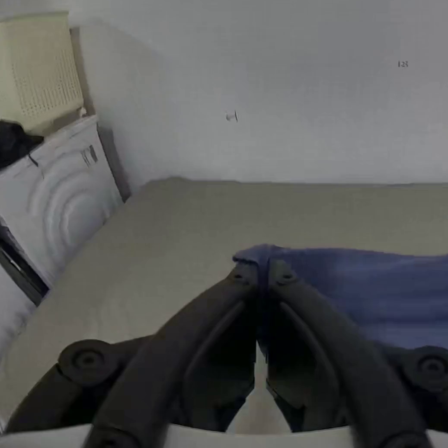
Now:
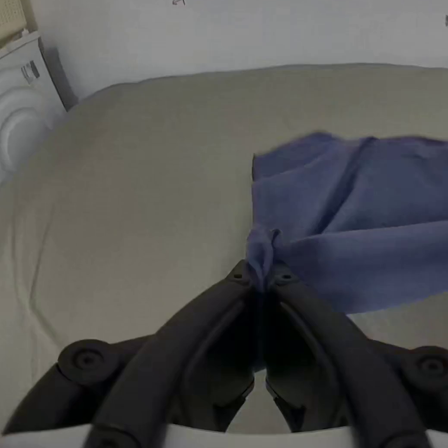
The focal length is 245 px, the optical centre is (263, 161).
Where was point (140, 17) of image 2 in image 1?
[196, 126]
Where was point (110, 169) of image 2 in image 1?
[185, 286]
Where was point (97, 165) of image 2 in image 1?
[172, 279]
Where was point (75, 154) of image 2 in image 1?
[146, 259]
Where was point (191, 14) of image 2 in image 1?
[243, 132]
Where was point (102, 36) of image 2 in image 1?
[158, 134]
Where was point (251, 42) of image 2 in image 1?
[293, 161]
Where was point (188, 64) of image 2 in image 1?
[236, 173]
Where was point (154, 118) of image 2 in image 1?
[214, 238]
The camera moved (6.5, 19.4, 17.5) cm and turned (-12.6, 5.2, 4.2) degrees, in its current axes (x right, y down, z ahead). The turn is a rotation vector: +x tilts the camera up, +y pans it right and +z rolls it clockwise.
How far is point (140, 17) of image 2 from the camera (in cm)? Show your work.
Same point in image 1: (196, 126)
Lens distortion: too large to triangulate
Depth by eye ≈ 71.2 cm
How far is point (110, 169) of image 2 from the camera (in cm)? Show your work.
Same point in image 1: (185, 286)
Lens distortion: too large to triangulate
Depth by eye ≈ 41.9 cm
